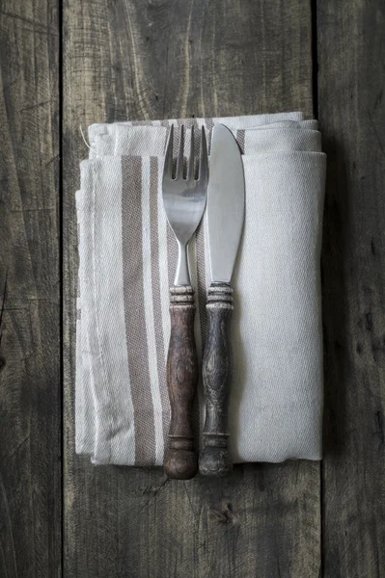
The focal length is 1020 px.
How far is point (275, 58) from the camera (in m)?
0.643
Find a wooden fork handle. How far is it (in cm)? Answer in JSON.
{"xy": [181, 384], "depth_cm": 59.3}
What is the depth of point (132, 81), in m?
0.646
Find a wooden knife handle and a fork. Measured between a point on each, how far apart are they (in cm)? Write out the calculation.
Wooden knife handle: pixel (216, 381), depth ≈ 58.9 cm
Fork: pixel (182, 304), depth ≈ 59.4 cm
Offset in the image plane ≈ 4.8 cm
Depth offset = 59.4 - 58.9 = 0.5 cm
Total distance = sqrt(offset in the image plane^2 + depth offset^2) = sqrt(4.8^2 + 0.5^2) = 4.8 cm
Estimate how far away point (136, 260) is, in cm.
61.2
